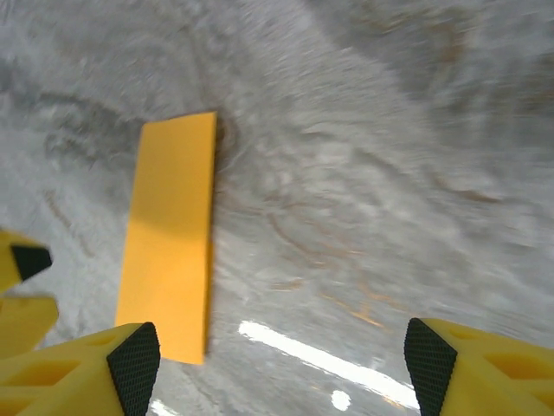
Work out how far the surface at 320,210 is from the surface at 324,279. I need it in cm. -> about 4.4 cm
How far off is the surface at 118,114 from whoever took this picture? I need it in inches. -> about 12.8 in
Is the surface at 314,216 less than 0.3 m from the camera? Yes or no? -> yes
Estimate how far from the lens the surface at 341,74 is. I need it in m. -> about 0.212 m
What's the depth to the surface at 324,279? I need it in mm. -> about 215 mm
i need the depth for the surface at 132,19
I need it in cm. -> about 31.9 cm
